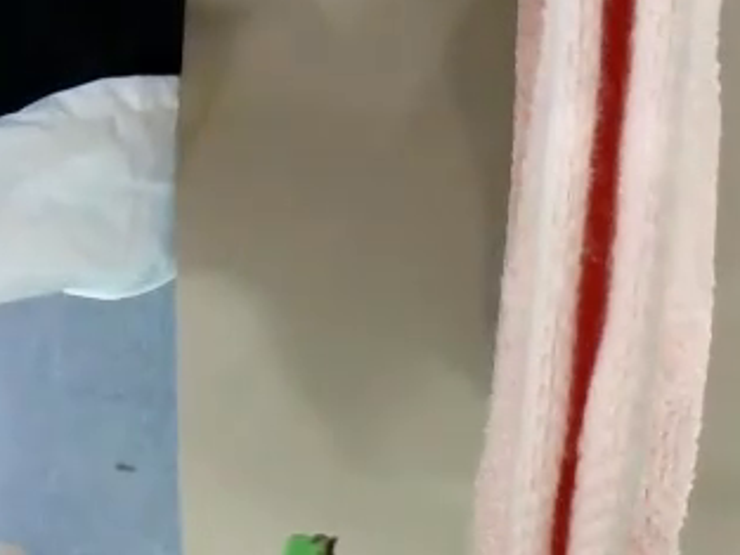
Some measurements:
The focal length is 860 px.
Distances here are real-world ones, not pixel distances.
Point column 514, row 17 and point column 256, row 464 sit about 35 centimeters from each other.
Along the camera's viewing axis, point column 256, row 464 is 61 centimeters out.
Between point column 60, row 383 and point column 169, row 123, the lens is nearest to point column 169, row 123.
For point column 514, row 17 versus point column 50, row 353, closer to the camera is point column 514, row 17.
